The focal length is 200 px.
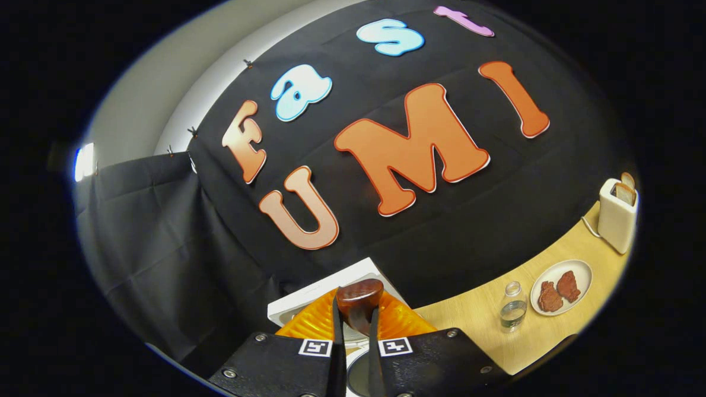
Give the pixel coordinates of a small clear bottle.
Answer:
(512, 308)

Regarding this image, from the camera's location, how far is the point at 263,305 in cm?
66.3

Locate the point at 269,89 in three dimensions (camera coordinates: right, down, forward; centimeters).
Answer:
(-32.3, -47.7, 57.4)

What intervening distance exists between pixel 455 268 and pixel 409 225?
256mm

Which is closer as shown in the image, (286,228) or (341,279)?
(341,279)

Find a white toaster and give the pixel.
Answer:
[617, 215]

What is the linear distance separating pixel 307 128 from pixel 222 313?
0.857 meters

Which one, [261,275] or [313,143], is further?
[261,275]

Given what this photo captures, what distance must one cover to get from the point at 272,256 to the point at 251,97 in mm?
802

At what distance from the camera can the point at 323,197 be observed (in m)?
0.606

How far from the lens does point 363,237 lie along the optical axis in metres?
0.607

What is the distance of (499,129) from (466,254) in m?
0.459

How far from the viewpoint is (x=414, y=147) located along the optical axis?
0.487 m

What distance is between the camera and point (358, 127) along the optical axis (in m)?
0.514

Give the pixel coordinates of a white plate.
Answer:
(582,272)

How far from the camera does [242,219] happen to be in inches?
30.71

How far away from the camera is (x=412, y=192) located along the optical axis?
52.1cm

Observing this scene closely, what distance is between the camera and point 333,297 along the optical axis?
0.123 m

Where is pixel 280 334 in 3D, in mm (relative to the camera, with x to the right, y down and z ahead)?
(-39, 81, 71)

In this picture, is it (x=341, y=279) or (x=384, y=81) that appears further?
(x=384, y=81)
